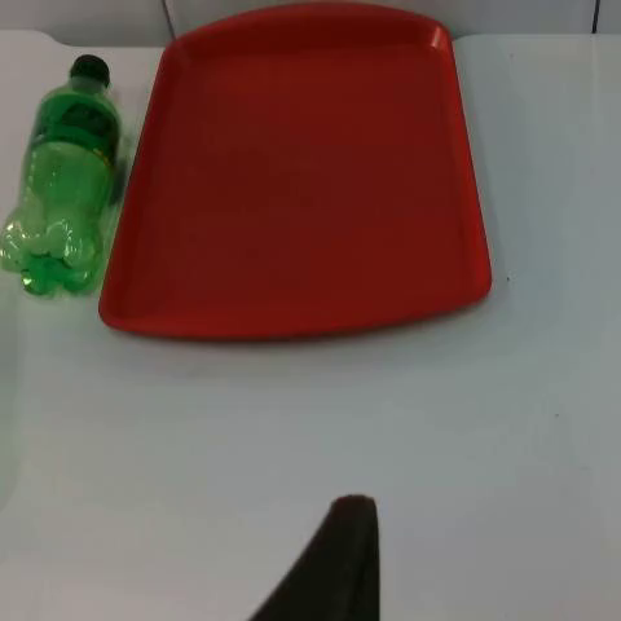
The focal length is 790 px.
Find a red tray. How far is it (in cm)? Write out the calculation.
Position in the image: (299, 170)
Opposite edges: (129, 183), (471, 157)
Apparent size = sqrt((471 - 129)^2 + (183 - 157)^2) = 343 px
Actual size: about 25.5 cm
Depth = focal length * actual size / apparent size = 790 * 25.5 / 343 = 58.7 cm
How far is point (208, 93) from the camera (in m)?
0.678
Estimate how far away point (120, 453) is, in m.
0.452
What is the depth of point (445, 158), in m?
0.610
